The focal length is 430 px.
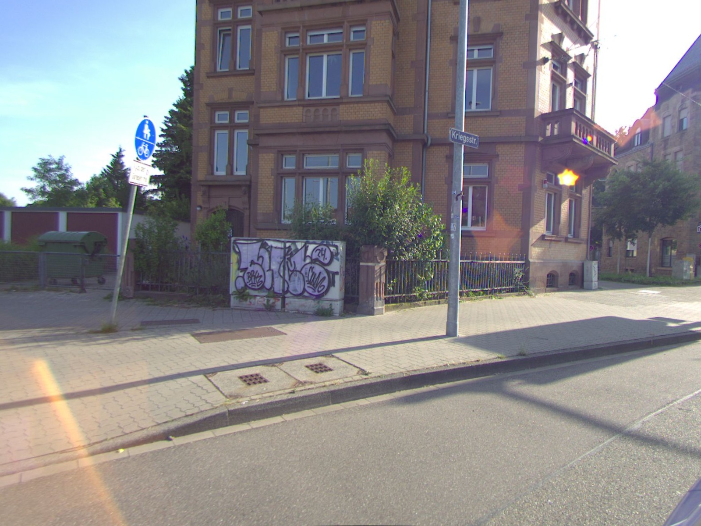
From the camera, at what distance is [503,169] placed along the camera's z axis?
13.5 m

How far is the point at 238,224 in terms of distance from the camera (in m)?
16.4

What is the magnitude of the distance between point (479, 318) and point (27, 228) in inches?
750

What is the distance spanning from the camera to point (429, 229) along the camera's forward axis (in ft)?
30.9

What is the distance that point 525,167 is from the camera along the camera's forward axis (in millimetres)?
13338

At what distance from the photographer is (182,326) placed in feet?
22.2

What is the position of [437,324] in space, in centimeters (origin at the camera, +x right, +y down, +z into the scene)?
(153, 103, 758)

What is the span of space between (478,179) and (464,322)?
289 inches

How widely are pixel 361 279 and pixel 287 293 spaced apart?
57.9 inches

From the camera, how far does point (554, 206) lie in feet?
49.4

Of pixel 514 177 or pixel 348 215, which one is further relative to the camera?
pixel 514 177

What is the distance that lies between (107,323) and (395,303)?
16.9 ft

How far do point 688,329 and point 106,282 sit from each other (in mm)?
14191

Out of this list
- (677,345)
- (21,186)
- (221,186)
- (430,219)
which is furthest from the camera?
(21,186)

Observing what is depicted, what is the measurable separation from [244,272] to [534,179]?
30.9 ft

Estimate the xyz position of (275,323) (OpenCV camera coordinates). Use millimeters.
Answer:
(-1225, 951, 7220)

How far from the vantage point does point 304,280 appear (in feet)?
27.8

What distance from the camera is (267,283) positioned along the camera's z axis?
8711 millimetres

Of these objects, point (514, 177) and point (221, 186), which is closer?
point (514, 177)

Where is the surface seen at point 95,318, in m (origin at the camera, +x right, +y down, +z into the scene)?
(-4.23, 0.89, 7.41)

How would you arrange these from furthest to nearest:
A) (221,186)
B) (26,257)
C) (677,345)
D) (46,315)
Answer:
(221,186)
(26,257)
(46,315)
(677,345)

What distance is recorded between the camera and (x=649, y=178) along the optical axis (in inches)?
965

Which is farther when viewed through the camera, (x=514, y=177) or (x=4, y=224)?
(x=4, y=224)
